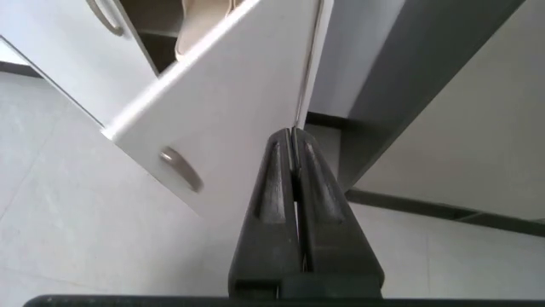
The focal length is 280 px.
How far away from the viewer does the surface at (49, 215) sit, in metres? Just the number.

0.955

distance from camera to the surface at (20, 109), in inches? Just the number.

44.2

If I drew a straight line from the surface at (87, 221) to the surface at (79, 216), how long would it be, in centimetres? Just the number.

3.6

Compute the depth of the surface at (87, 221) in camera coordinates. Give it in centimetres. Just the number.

94.6

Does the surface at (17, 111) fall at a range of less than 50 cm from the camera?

No

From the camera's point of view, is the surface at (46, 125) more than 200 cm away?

No

